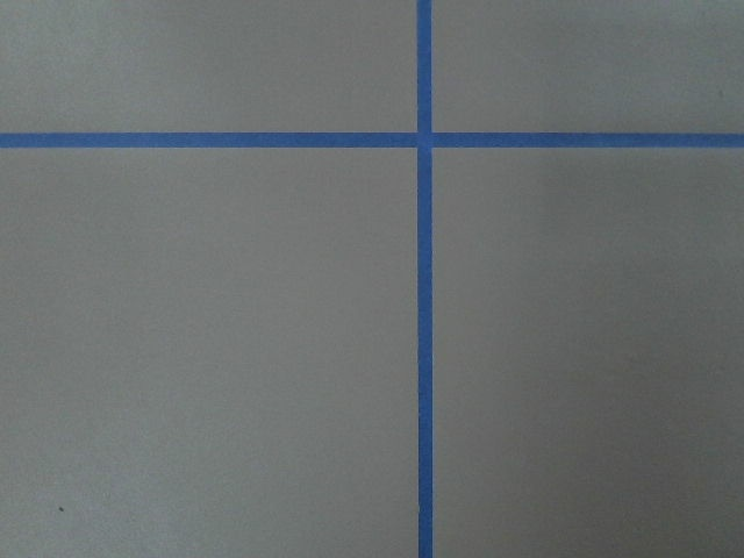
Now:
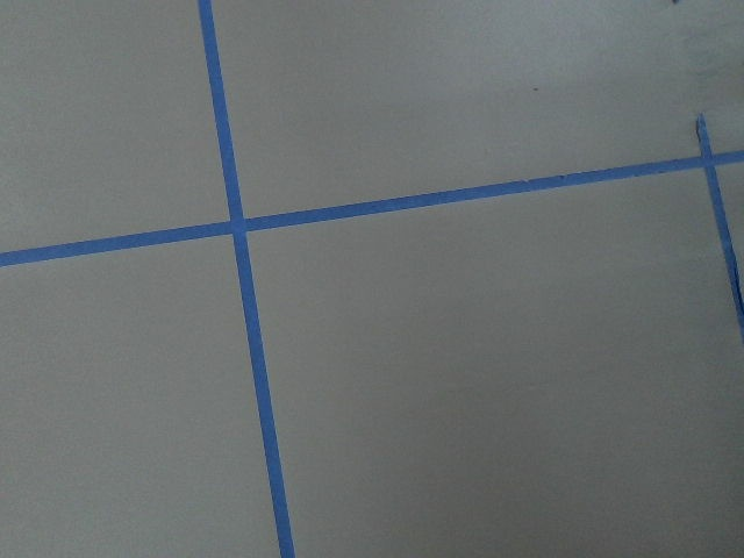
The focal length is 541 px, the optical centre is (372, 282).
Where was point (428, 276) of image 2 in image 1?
[627, 228]
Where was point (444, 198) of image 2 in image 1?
[662, 141]
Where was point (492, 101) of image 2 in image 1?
[739, 34]
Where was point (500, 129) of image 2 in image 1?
[742, 69]
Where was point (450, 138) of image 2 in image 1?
[681, 72]
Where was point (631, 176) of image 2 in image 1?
out of view
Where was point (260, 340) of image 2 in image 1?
[430, 269]
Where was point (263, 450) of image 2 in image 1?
[416, 386]
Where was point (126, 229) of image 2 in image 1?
[305, 126]
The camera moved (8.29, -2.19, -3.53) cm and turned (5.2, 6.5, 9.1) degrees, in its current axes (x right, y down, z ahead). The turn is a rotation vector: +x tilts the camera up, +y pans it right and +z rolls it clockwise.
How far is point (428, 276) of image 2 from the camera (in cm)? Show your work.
Match in image 1: (627, 228)
Lens distortion: small
Corrected for the turn = (627, 228) rotated by (-5.2, -6.5, -9.1) degrees = (547, 246)
Shift in x = 547 - 428 = 119 px
Pixels from centre = 547 - 372 = 175 px
Depth = (focal length * move right - pixels from centre * move ahead) / shift = (541 * 8.29 - 175 * (-3.53)) / 119 = (4484.89 - (-617.75)) / 119 = 5102.64 / 119 = 42.9 cm
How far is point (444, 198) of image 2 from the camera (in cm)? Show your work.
Match in image 1: (662, 141)
Lens distortion: small
Corrected for the turn = (662, 141) rotated by (-5.2, -6.5, -9.1) degrees = (562, 162)
Shift in x = 562 - 444 = 118 px
Pixels from centre = 562 - 372 = 190 px
Depth = (focal length * move right - pixels from centre * move ahead) / shift = (541 * 8.29 - 190 * (-3.53)) / 118 = (4484.89 - (-670.7)) / 118 = 5155.59 / 118 = 43.7 cm
